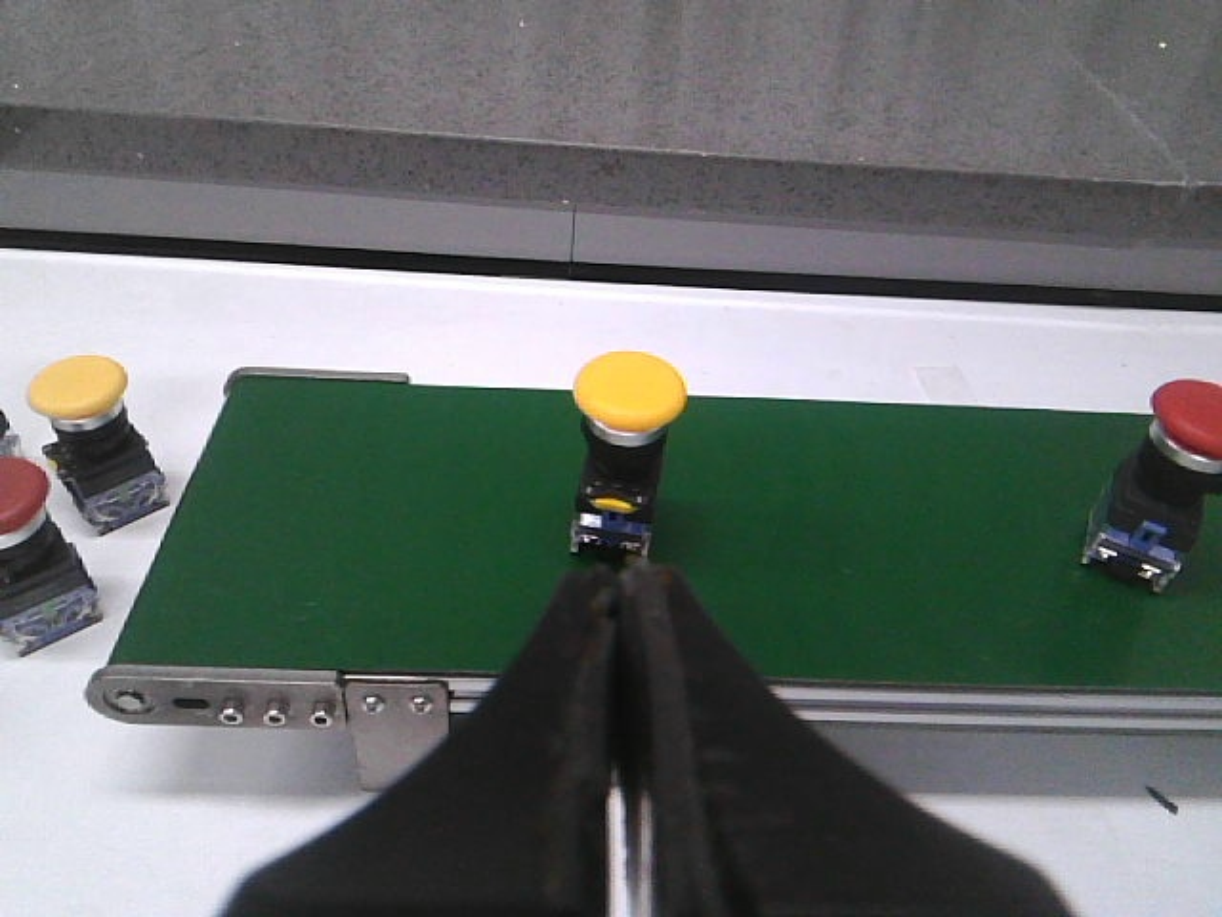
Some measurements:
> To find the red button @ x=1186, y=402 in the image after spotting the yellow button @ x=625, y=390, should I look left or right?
right
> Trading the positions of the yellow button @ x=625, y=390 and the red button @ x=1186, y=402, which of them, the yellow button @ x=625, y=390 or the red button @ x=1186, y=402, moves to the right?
the yellow button
